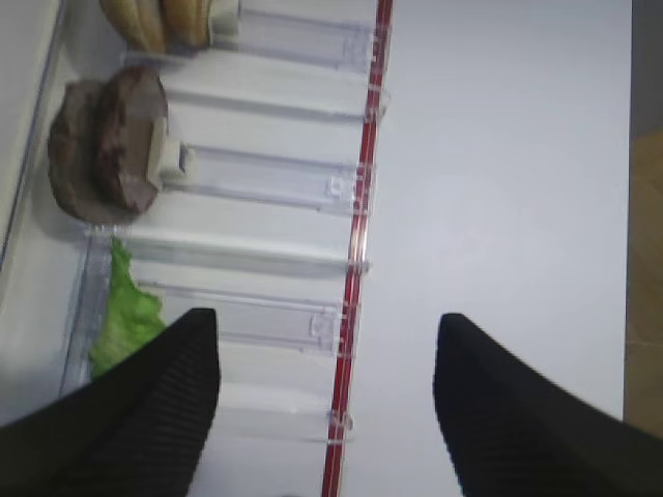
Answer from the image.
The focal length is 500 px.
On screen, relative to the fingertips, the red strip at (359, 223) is higher.
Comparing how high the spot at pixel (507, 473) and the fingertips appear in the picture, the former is lower.
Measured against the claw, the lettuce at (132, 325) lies left.
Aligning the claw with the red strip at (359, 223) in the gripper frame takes 2.0 cm to the right and 6.0 cm down.
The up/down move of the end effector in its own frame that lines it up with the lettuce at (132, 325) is 7.4 cm down.
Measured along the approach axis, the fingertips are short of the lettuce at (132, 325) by 12.5 cm.
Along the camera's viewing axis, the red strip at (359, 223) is 36.6 cm out.
